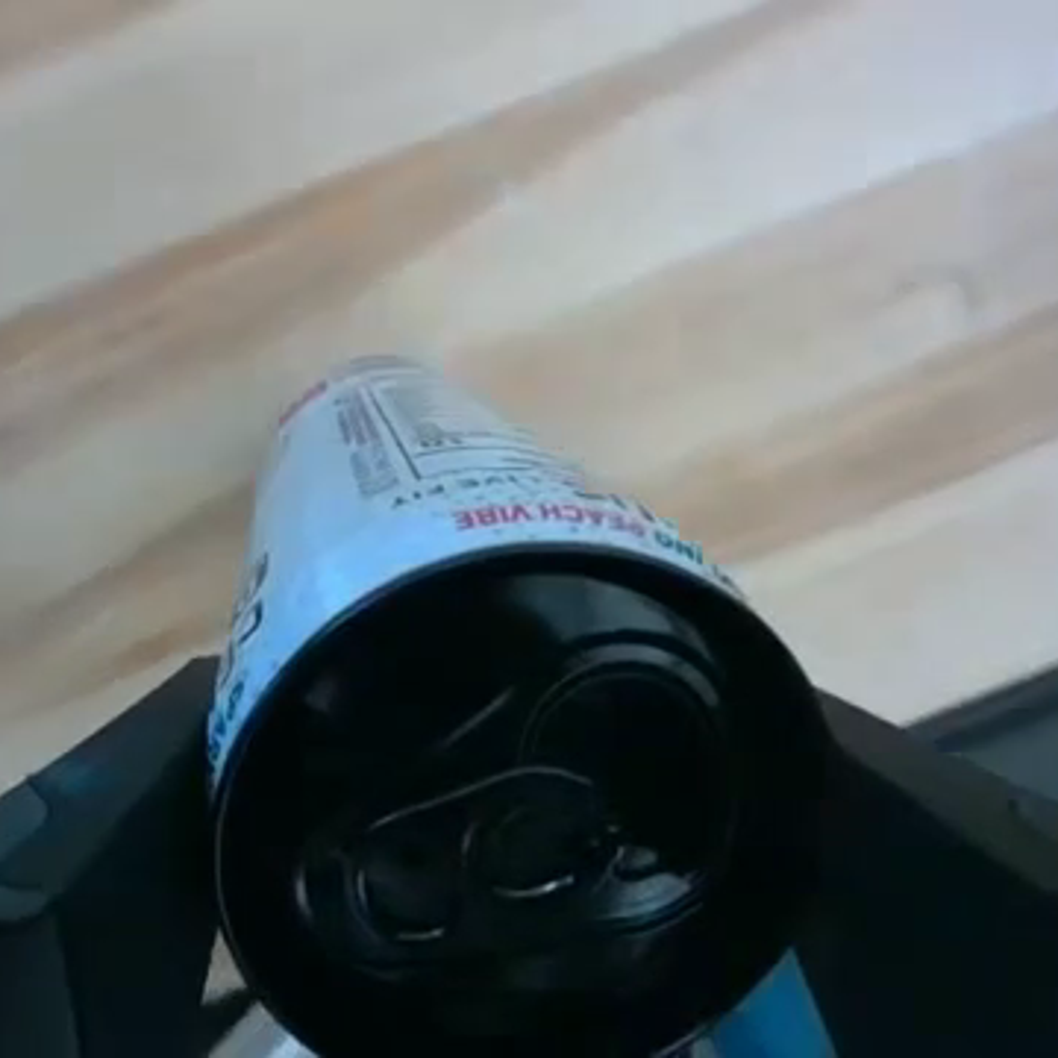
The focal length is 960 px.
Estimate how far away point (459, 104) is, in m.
0.215
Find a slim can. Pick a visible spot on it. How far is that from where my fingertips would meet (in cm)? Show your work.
Where the fingertips would meet: pixel (493, 704), depth ≈ 11.0 cm
Slim can: pixel (518, 739), depth ≈ 8.6 cm
Forward = object depth − fingertip depth = 8.6 − 11.0 = -2.4 cm
Right of the fingertips ≈ 0.0 cm
Down from the fingertips ≈ -0.1 cm
Total distance = √(forward² + right² + down²) = √((-2.4)² + 0.0² + (-0.1)²) = 2.4 cm
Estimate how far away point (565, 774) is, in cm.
8.7
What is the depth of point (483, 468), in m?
0.104
